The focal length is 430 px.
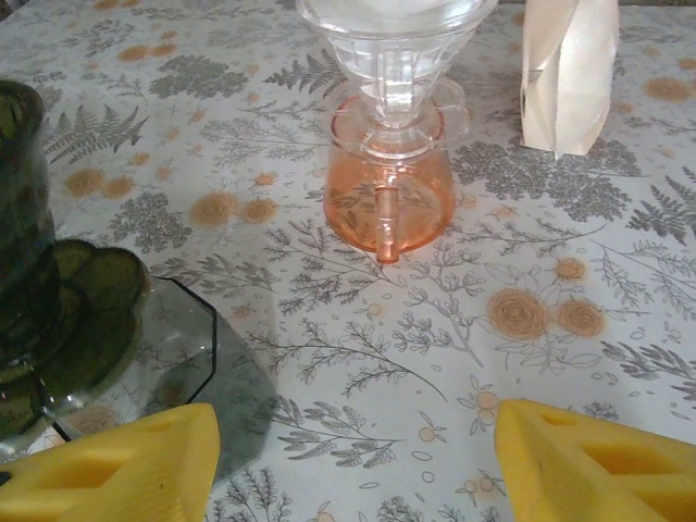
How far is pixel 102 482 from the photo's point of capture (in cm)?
7.2

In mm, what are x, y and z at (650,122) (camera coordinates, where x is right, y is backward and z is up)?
(276, -386, 127)

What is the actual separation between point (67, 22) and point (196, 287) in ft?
1.84

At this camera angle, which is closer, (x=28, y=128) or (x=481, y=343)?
(x=28, y=128)

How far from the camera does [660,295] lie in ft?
0.94

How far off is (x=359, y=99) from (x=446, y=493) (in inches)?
9.80

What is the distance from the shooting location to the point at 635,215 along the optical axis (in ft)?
1.07

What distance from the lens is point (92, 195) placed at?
0.40 meters

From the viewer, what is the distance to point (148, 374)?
0.941ft

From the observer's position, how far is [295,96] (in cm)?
45.7

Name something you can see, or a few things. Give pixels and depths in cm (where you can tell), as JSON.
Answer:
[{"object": "coffee filter", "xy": [566, 65], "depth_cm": 32.8}, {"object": "clear ribbed dripper", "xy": [397, 45]}, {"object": "peach-tinted glass dripper", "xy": [390, 200]}]

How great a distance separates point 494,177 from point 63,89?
514mm

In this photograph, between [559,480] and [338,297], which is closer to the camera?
[559,480]

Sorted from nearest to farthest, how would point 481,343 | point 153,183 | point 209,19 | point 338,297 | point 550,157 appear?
point 481,343, point 338,297, point 550,157, point 153,183, point 209,19

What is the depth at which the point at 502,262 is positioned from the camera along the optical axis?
313mm

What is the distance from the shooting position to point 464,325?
287mm

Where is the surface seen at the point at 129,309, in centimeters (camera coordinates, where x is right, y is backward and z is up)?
(-8.3, -15.9, -1.8)

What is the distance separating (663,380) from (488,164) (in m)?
0.21
